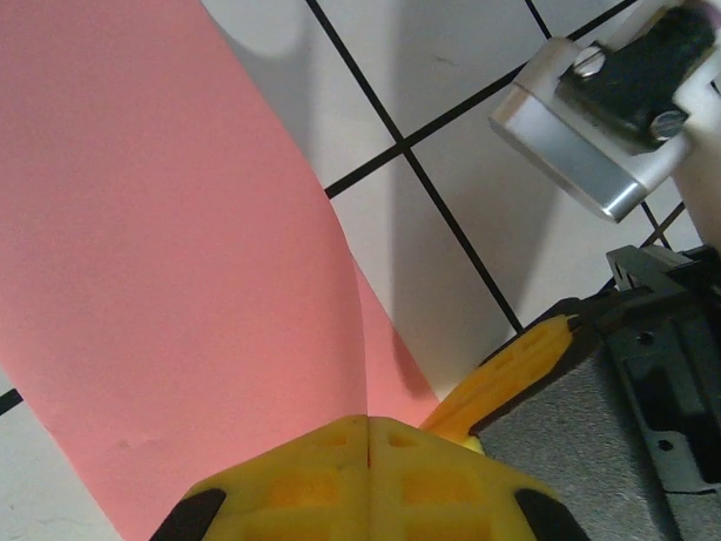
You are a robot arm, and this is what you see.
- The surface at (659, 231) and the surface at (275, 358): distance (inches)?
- 7.7 in.
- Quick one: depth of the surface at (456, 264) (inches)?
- 6.9 in.
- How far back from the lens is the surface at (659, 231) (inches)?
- 8.9 in.
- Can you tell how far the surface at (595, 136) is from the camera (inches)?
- 4.0 in.
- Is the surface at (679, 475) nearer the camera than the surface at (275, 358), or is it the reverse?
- The surface at (679, 475).
